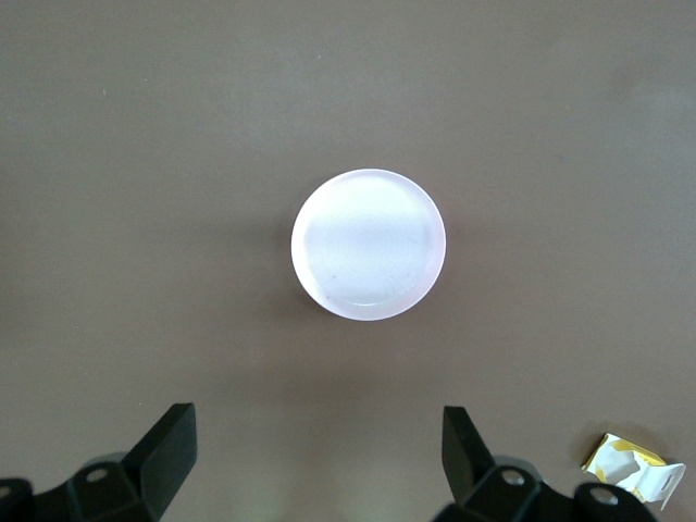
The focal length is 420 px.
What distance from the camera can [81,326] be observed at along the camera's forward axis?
1.737 feet

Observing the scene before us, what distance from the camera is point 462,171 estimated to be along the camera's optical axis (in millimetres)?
508

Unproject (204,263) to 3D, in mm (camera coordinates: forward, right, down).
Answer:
(518, -180, 1)

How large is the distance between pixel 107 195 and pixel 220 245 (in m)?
0.14

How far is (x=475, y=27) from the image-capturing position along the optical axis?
470mm

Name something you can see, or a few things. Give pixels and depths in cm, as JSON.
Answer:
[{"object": "crumpled yellow-and-white wrapper", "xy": [632, 464], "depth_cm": 60.1}]

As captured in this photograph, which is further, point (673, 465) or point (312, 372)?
point (673, 465)

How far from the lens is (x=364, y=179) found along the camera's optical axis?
49.6cm

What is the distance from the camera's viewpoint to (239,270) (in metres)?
0.52

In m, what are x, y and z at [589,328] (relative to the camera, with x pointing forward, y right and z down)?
(0.569, 0.326, 0.090)

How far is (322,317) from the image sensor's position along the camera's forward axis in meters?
0.54

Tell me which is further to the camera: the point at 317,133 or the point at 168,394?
the point at 168,394

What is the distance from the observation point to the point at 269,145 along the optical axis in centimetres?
48.8

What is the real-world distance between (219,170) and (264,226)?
0.08 metres

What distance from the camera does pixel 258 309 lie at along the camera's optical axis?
1.759ft

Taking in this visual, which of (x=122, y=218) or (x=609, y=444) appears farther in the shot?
(x=609, y=444)

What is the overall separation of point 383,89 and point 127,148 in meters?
0.30

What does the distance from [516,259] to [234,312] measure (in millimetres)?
367
